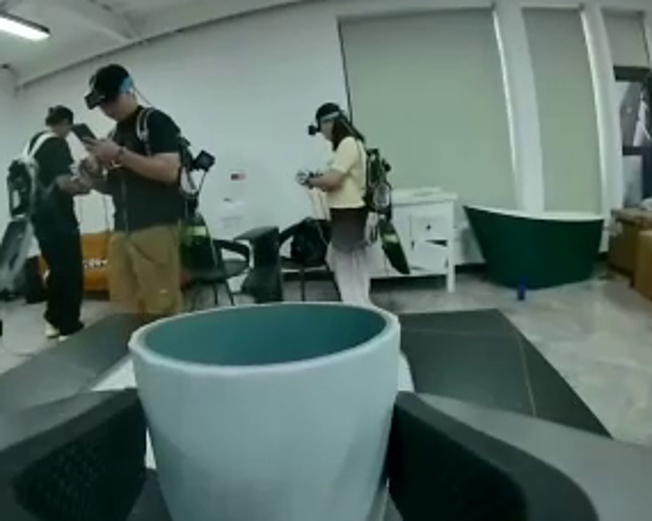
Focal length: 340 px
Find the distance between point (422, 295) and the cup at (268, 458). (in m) It comes to 2.913 m.
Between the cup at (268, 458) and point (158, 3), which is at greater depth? Point (158, 3) is deeper.
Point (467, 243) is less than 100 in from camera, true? no
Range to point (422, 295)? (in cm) Estimated at 285.7 cm.
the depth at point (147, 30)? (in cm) Roughly 279.0 cm from the viewpoint.
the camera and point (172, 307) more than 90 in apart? no
